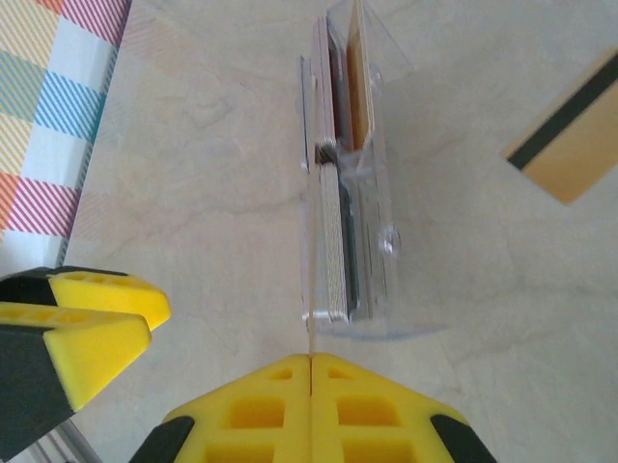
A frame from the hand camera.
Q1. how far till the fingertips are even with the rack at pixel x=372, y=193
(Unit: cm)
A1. 12.9 cm

